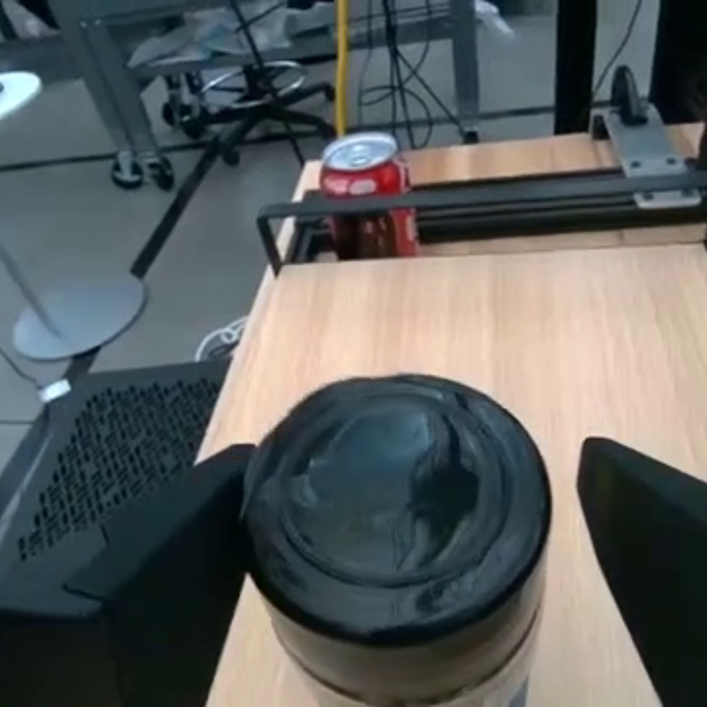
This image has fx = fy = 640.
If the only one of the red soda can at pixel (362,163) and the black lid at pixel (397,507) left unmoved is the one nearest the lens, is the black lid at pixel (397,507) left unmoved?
Yes.
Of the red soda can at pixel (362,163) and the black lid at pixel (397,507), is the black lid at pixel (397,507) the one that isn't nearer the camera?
No.
